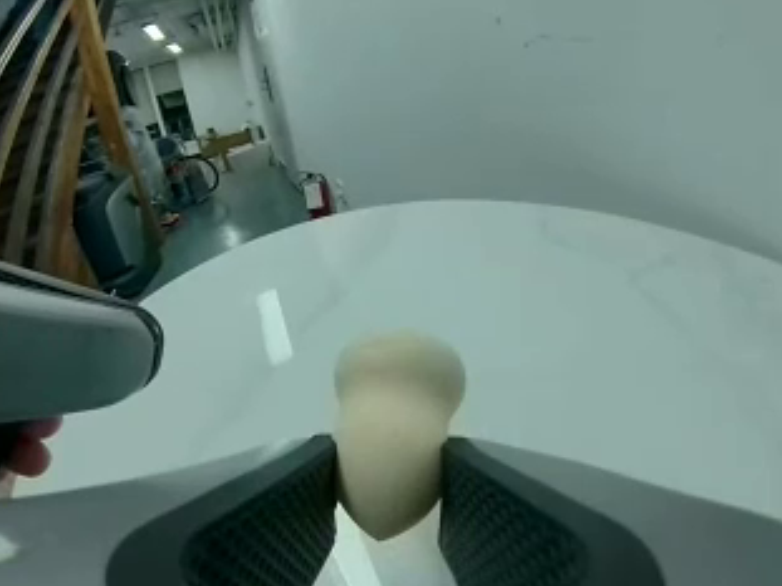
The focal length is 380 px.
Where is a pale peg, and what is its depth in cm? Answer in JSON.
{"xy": [396, 423], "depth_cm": 9.9}
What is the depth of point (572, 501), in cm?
6.3
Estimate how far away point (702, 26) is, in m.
0.244
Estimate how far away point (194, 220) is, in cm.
307.0
